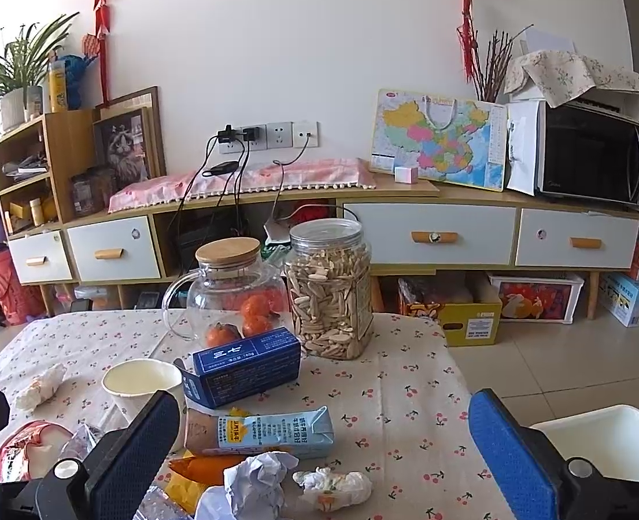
Input: Say the depth of the paper ball near (255, 502). Use centimeters.
Output: 18.0 centimeters
Input: Does the small tissue wad near (335, 488) fall at a range of less than 9 centimeters from the camera? (yes/no)
Output: no
Input: I'd like the distance from the camera to the snack jar near (329, 288). Use centimeters.
Output: 39.6 centimeters
Input: I'd like the distance from the camera to the flattened milk carton near (267, 430). Use centimeters.
Output: 24.8 centimeters
Input: The surface at (57, 148) or the surface at (66, 299): which one is farther away from the camera?
Output: the surface at (66, 299)
Input: How long would a straight line from the surface at (57, 148) to the flattened milk carton near (267, 430) be? Use centimeters.
Output: 122.7 centimeters
Input: Can you tell me which is farther away, the surface at (354, 163) or the surface at (362, 247)?
Output: the surface at (354, 163)
Input: Does the surface at (598, 253) lie farther from the camera than the surface at (188, 489)? (yes/no)
Output: yes
